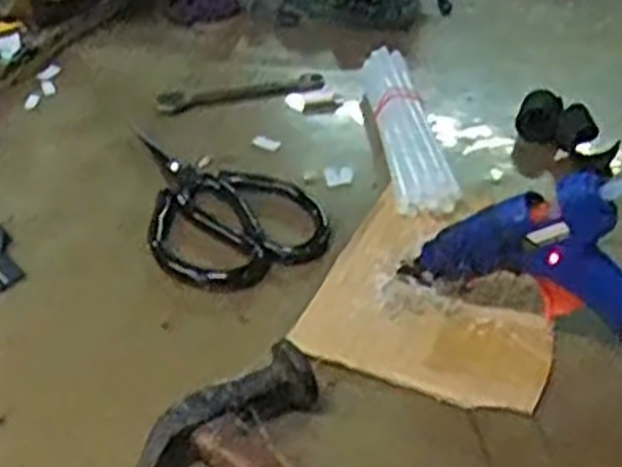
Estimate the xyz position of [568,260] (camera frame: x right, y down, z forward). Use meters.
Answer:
(0.124, 0.013, 0.466)

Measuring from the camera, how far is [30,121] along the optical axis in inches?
27.76

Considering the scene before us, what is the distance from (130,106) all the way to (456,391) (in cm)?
37.1

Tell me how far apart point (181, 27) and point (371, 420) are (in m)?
0.482

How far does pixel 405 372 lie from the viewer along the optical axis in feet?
1.582

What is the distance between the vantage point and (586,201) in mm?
452

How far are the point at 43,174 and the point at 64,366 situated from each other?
7.76 inches

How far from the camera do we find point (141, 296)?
0.541 m

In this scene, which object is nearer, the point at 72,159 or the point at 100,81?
the point at 72,159

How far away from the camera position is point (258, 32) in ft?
2.754

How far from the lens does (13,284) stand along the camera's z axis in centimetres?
54.8

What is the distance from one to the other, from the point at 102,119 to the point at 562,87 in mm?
392

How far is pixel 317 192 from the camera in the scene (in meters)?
0.624

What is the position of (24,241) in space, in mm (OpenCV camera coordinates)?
(-170, 5, 579)

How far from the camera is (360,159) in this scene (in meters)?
0.642

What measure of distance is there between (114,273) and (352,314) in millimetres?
141

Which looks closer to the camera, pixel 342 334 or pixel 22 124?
pixel 342 334

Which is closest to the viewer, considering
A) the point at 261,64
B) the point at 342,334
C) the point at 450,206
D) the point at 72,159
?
the point at 342,334

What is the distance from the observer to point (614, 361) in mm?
481

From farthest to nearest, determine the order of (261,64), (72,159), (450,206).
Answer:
1. (261,64)
2. (72,159)
3. (450,206)

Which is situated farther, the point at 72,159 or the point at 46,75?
the point at 46,75

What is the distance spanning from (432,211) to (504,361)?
0.119 m

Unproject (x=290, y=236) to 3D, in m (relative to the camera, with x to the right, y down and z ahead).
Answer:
(-0.012, 0.002, 0.571)
